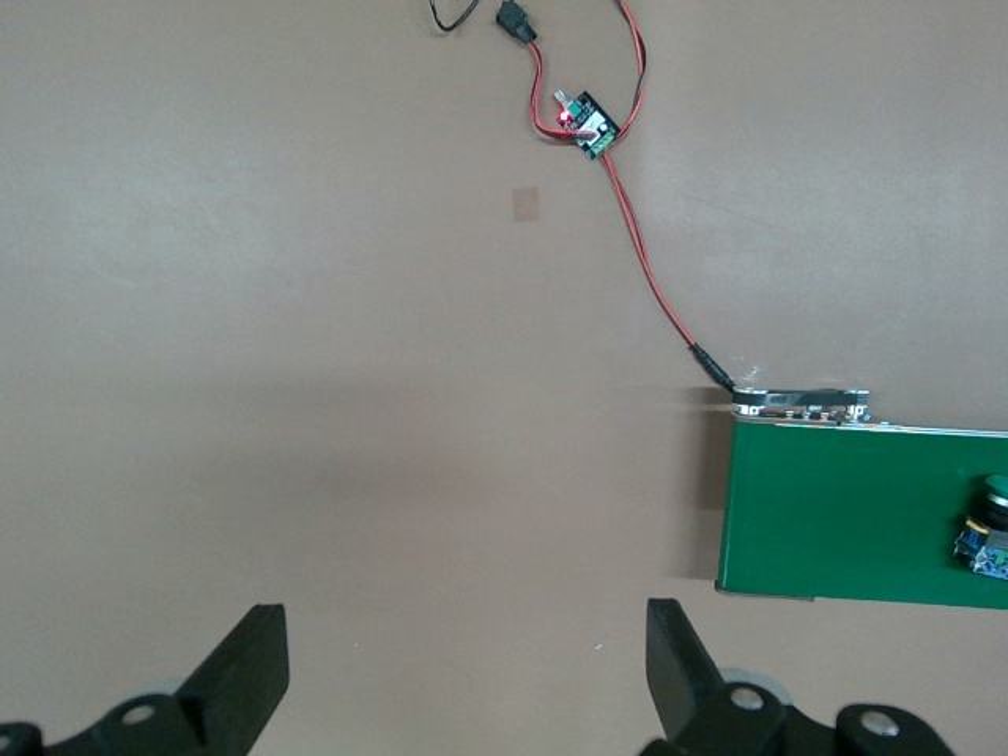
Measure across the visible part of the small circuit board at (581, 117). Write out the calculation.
Physical size ≈ 6.5 cm
Opposite edges: (557, 91), (607, 145)
Size in the image = √((607 - 557)² + (145 - 91)²) = 74 px
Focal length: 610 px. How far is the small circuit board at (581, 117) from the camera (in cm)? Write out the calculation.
Distance = focal length · physical size / size in the image = 610 · 6.5 / 74 = 53.6 cm
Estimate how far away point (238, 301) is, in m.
0.584
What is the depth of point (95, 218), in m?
0.580
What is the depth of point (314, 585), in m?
0.623
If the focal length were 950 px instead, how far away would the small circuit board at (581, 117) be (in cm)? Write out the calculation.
Distance = focal length · physical size / size in the image = 950 · 6.5 / 74 = 83.4 cm
